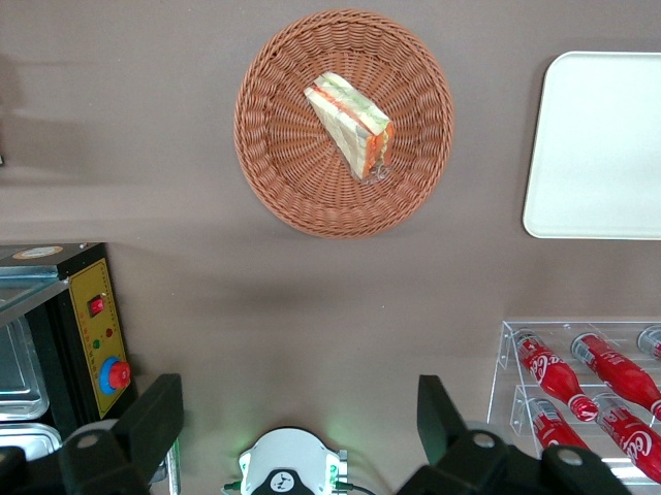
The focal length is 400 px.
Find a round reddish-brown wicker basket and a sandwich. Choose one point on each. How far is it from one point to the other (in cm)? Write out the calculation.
Round reddish-brown wicker basket: pixel (269, 166), depth ≈ 58.1 cm
Sandwich: pixel (351, 124), depth ≈ 47.2 cm
Offset across the image ≈ 11.8 cm
Depth offset = 58.1 - 47.2 = 10.9 cm
Straight-line distance = √(offset across the image² + depth offset²) = √(11.8² + 10.9²) = 16.1 cm
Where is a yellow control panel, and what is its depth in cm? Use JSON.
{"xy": [93, 340], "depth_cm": 58.4}
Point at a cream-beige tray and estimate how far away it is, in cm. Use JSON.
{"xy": [599, 143], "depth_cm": 58.5}
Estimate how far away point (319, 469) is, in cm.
68.4
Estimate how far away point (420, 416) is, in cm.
14.2
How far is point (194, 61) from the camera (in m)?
0.556
